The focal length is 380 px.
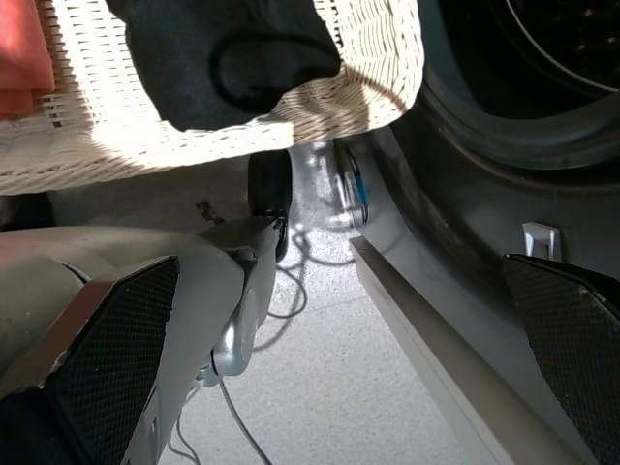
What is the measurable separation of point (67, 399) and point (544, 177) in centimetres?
16.4

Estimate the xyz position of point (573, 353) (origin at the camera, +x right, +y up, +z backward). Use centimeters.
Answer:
(5.3, -2.5, -7.6)

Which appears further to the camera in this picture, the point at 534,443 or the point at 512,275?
the point at 534,443

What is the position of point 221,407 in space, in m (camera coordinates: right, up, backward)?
(-0.139, -0.283, -0.606)

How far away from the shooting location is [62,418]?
2.46 inches

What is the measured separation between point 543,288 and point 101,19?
27.1 centimetres

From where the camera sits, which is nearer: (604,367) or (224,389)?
(604,367)

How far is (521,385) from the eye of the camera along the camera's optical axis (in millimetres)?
190

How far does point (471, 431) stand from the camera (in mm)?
218

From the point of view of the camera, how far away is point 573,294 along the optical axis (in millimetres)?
74

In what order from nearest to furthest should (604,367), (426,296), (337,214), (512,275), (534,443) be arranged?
1. (604,367)
2. (512,275)
3. (534,443)
4. (426,296)
5. (337,214)

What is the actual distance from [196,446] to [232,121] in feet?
1.930

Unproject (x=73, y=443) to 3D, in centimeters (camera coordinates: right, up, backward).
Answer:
(-4.0, -3.6, -6.5)

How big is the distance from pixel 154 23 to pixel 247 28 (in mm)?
51

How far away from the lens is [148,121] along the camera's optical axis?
0.239 meters

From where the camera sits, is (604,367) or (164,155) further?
(164,155)

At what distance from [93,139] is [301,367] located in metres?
0.481

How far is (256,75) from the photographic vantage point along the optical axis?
22.6cm

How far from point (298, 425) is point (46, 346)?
634 mm

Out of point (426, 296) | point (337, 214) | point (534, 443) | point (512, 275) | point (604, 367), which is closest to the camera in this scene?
point (604, 367)

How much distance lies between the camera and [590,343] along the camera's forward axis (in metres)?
0.070

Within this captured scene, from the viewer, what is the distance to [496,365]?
0.211 meters

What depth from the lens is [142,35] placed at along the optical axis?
0.213 meters
